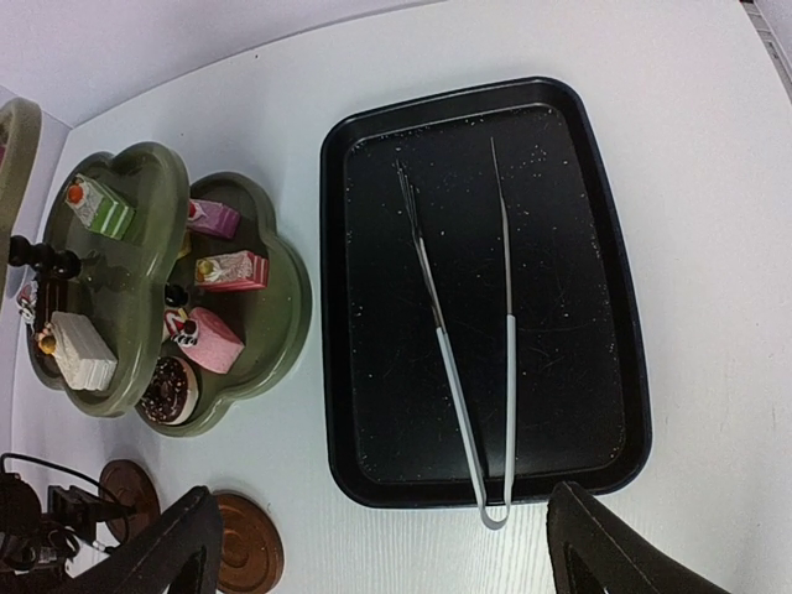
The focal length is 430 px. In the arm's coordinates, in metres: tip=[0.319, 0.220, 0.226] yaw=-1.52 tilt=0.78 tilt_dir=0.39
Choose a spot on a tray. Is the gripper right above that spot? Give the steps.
Tray: at (582, 248)
Where the gripper would land: (482, 438)
Error right in the picture ~ 0.090 m
Error up in the picture ~ 0.141 m
Picture right, in the arm's axes = (cos(yaw), sin(yaw)) = (cos(-1.52), sin(-1.52)) = (0.051, -0.999)
Picture up, in the arm's axes = (-sin(yaw), cos(yaw)) = (0.999, 0.051)
Move = error right * picture right + error up * picture up = 0.090 * (0.051, -0.999) + 0.141 * (0.999, 0.051) = (0.145, -0.083) m
New position = tip + move = (0.319, 0.220) + (0.145, -0.083) = (0.464, 0.137) m
Distance to move = sqrt(0.145**2 + (-0.083)**2) = 0.167 m
Lined up (within 0.02 m)? 0.167 >= 0.02, so no
